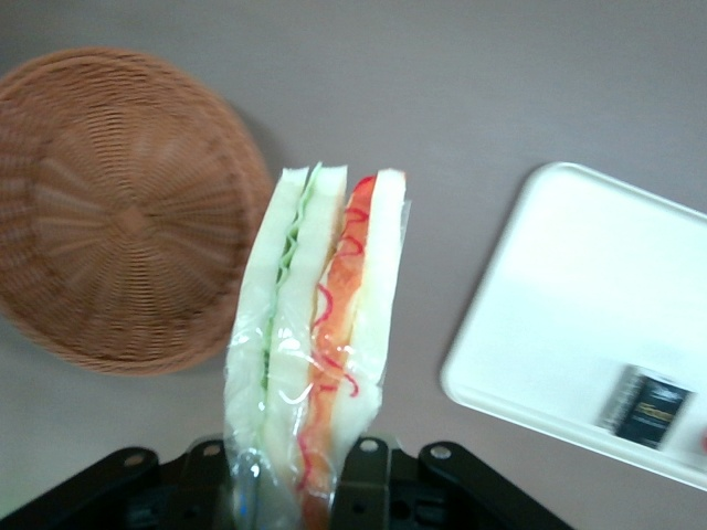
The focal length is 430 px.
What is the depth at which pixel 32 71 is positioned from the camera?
36.1cm

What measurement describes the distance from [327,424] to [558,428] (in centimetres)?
42.8

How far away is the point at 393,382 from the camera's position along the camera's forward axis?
46.6cm

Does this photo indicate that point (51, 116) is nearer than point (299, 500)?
No

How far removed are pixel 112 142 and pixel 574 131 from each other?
439 mm

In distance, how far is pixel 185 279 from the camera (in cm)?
43.4

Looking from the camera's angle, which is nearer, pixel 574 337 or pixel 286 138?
pixel 286 138

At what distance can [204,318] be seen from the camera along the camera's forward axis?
430mm

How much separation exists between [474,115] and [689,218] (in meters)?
0.231

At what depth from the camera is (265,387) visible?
134 mm

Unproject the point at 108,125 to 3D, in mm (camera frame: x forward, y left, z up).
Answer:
(403, 235, 138)

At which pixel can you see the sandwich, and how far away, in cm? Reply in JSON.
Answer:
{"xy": [315, 353], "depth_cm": 13.7}

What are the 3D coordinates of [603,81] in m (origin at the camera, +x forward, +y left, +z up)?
(0.388, -0.226, 0.173)

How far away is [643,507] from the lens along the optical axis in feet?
1.590

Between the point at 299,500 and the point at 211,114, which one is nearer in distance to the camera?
the point at 299,500

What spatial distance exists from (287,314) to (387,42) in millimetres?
336

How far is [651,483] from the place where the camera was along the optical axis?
1.566 feet

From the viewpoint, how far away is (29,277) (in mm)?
424
